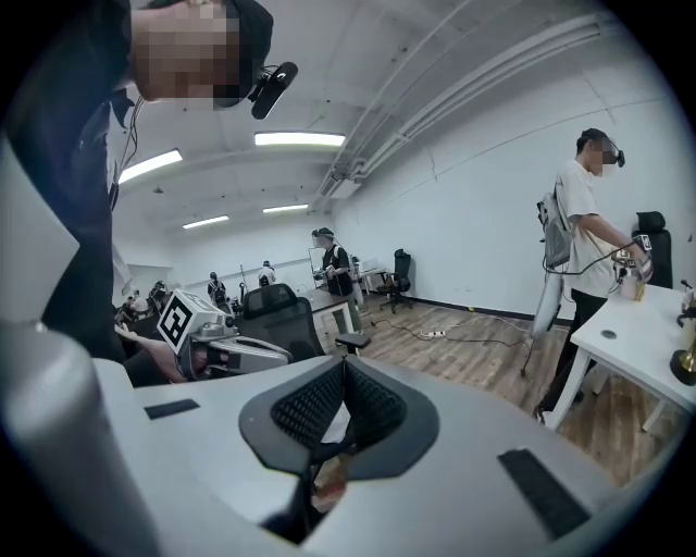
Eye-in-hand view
As far as I can tell, the surface at column 371, row 245 is four hundred thirteen centimetres from the camera.
From the surface at column 367, row 316 to the surface at column 469, row 326 it is one hundred seventy-seven centimetres.
Looking through the camera, the surface at column 459, row 338 is about one hundred sixty-three centimetres away.
The camera sees the surface at column 404, row 297 at a depth of three hundred forty-three centimetres.
The distance from the camera to the surface at column 367, row 316 is three hundred nine centimetres.
The distance between the lens and the surface at column 469, row 326 is one hundred seventy-nine centimetres.
